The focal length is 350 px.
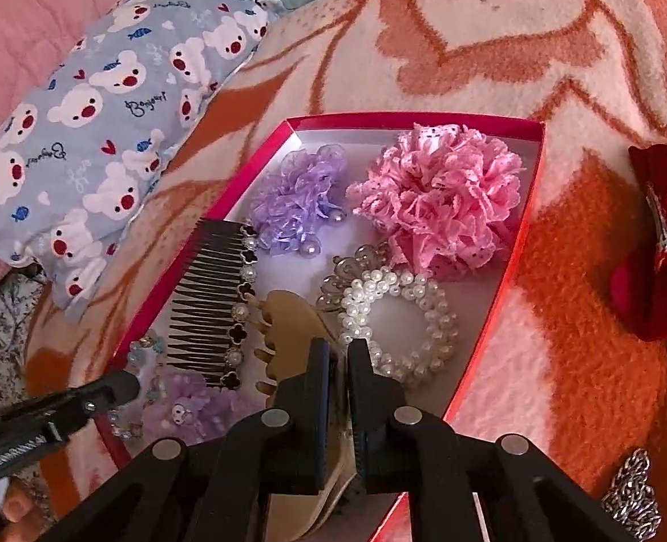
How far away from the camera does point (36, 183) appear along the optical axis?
0.969ft

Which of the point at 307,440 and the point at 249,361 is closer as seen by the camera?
the point at 307,440

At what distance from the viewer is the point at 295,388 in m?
0.096

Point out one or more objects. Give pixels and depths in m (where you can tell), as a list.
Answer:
- fluffy pink lace flower [437, 197]
- silver sparkly clip [631, 494]
- small purple flower clip [192, 408]: 0.157 m
- soft purple gauze flower [295, 197]: 0.210 m

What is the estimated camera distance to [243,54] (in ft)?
1.482

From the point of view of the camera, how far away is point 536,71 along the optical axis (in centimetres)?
20.6

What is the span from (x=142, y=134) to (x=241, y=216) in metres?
0.233

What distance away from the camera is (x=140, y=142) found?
364mm

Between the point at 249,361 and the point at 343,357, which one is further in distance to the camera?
the point at 249,361

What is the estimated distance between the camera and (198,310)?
197 millimetres

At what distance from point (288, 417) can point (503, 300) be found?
0.102 m

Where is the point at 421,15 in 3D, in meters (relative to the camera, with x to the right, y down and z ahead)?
(0.095, -0.270, 0.294)

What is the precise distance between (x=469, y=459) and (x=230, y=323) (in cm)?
15.3

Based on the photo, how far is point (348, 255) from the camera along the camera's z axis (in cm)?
20.1

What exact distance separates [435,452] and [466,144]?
0.152 metres

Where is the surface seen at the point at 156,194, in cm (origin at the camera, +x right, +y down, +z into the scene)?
(-22.2, -9.4, 39.6)

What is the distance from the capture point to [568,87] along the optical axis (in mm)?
188

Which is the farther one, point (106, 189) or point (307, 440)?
point (106, 189)
